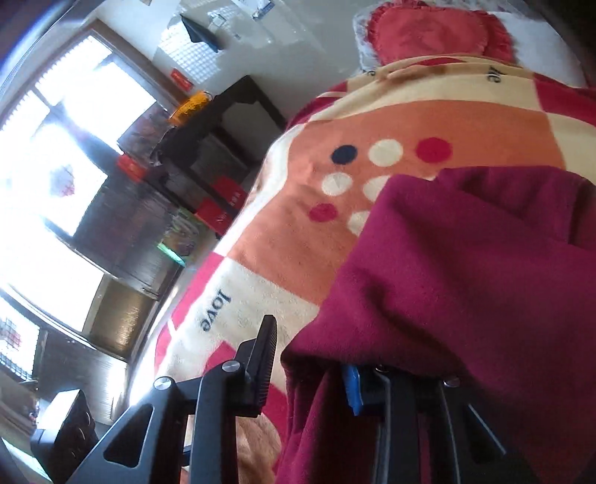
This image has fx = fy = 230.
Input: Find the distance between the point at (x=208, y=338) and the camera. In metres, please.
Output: approximately 0.234 m
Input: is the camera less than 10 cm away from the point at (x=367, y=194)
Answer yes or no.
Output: no
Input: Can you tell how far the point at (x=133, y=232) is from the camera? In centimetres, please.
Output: approximately 170.0 cm
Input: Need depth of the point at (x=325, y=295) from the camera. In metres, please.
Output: approximately 0.187 m
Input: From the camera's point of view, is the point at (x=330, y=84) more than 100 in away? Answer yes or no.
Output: no
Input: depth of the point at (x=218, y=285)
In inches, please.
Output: approximately 10.5 in
